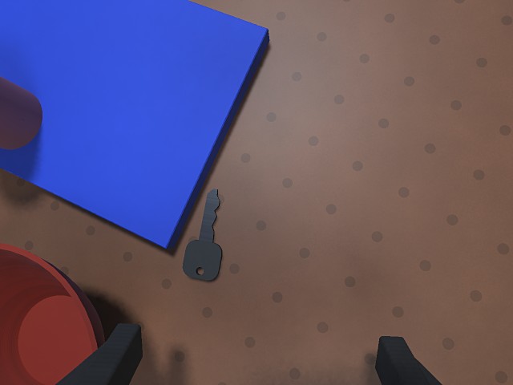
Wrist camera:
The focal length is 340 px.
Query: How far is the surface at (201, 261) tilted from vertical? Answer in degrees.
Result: 90
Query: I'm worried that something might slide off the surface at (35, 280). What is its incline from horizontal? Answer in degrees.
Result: 58
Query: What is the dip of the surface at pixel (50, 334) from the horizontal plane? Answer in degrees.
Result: 0
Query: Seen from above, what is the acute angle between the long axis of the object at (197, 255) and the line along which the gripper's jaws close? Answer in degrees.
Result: 82
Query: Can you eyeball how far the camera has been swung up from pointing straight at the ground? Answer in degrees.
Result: 9
